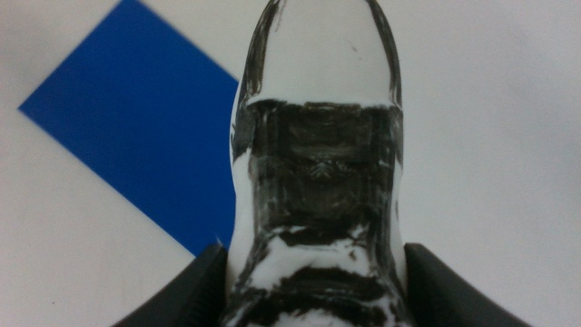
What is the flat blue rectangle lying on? A white surface
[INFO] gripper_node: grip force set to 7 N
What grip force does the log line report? 7 N
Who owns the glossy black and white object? The photo can't tell me who owns it.
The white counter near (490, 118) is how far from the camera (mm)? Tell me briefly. Looks like 269 millimetres.
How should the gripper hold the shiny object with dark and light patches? Grip it evenly from both sides with gentle pressure, since its glossy surface may be slippery.
